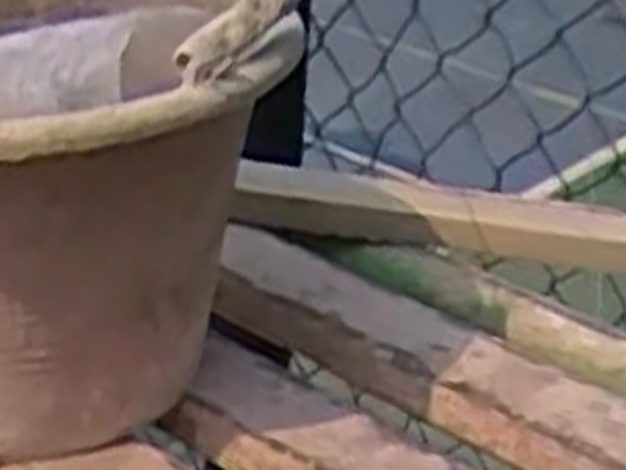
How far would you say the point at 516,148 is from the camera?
1.19m

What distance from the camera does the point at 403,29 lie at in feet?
4.23

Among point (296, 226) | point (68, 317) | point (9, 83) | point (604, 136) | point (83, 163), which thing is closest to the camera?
point (83, 163)

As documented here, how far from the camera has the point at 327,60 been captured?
132.3cm

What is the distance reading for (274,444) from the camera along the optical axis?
69.0 cm

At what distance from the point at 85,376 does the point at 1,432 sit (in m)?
0.05

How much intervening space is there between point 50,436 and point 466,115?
0.65 meters

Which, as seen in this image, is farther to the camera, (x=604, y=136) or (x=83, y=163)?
(x=604, y=136)

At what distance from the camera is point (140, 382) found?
679 mm

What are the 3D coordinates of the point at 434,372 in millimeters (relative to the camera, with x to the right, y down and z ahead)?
(66, 75, 765)

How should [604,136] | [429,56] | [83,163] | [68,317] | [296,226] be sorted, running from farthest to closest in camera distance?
[429,56]
[604,136]
[296,226]
[68,317]
[83,163]

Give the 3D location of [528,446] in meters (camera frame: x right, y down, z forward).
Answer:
(0.110, 0.108, 0.716)

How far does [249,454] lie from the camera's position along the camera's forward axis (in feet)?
2.27

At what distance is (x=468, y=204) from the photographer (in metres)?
0.88

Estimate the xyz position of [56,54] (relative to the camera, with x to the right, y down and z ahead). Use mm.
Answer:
(-131, -92, 709)

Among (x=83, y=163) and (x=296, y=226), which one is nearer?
(x=83, y=163)

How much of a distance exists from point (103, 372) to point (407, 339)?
0.678 feet

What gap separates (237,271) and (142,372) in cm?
19.2

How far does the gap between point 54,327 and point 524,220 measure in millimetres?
345

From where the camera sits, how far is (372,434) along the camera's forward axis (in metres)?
0.70

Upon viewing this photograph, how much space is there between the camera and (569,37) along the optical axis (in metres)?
1.16

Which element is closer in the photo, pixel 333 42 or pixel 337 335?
pixel 337 335

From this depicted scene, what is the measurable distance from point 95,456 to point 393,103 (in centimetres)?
67.5
